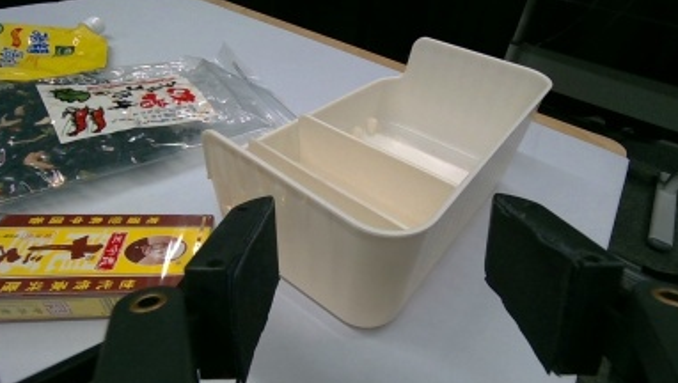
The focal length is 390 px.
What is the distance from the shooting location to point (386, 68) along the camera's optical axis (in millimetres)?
522

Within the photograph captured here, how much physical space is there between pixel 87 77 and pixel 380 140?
28.8 cm

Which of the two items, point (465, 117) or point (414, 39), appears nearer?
point (465, 117)

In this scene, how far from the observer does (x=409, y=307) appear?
0.234m

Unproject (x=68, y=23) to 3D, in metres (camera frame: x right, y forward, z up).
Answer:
(-0.362, 0.524, 0.225)

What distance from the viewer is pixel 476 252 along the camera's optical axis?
0.274 meters

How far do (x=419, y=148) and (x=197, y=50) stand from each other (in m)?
0.322

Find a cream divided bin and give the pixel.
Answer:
(382, 203)

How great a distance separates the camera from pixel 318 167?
29.2 cm

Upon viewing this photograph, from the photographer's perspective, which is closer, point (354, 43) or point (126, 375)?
point (126, 375)

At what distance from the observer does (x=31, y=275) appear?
20.2 cm

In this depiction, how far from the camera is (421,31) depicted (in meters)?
2.170

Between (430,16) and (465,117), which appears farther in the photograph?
(430,16)

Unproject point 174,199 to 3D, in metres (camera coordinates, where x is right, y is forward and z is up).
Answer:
(-0.122, 0.289, -0.006)

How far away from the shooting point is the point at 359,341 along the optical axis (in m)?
0.214

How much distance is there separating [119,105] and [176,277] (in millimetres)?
201

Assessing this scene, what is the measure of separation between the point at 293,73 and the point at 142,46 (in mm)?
197

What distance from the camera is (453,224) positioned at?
0.215 meters
